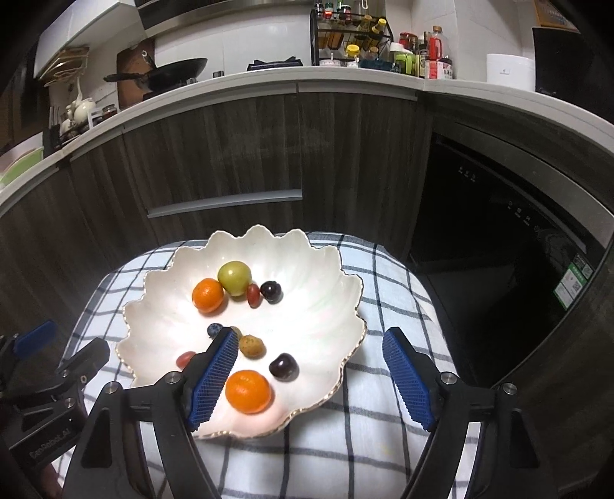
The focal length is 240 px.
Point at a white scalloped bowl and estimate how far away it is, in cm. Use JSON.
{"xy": [316, 324], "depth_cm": 27.0}
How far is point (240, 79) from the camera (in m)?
0.46
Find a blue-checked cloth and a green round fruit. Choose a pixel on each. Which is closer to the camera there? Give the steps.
Blue-checked cloth: pixel (359, 446), depth: about 16.9 cm
Green round fruit: pixel (233, 276), depth: about 29.2 cm
Comparison: 16.9 < 29.2
Closer to the camera: blue-checked cloth
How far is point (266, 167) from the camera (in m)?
0.66
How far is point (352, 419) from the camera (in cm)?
19.1
